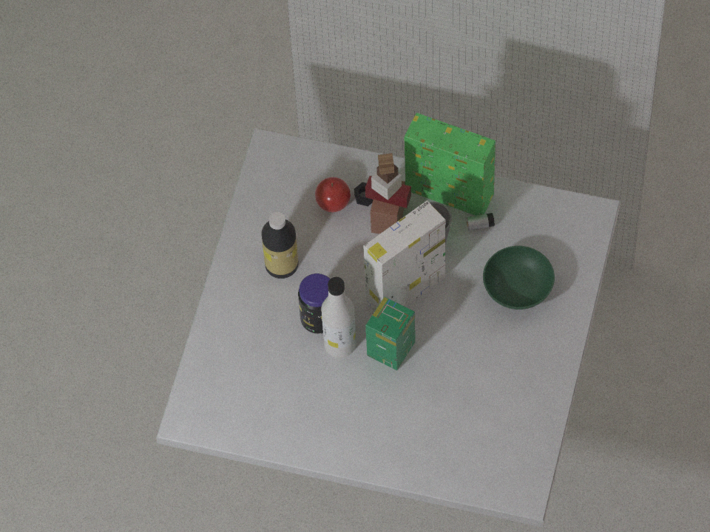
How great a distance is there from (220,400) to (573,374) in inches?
25.80

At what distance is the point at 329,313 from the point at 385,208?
293mm

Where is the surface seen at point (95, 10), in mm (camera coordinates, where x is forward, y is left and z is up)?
(6587, 607, 598)

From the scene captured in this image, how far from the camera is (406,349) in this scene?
17.141 ft

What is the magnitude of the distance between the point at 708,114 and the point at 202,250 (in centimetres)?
119.3

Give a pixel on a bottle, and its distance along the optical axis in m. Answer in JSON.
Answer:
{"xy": [279, 247], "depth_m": 5.230}

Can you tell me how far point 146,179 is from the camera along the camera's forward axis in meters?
6.36

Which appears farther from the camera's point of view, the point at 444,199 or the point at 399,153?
the point at 399,153

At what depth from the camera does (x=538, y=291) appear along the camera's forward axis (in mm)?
5297

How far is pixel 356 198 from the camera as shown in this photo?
212.68 inches

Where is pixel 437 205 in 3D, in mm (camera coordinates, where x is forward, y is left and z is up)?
(5308, -155, 115)

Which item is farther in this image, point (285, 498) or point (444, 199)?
point (285, 498)

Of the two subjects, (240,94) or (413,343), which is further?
(240,94)

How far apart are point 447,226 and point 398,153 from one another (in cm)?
72.7

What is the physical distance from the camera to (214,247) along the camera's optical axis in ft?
20.56

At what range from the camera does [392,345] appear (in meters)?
5.15

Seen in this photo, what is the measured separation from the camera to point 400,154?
19.798 ft

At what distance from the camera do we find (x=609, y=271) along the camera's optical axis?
6.21 metres
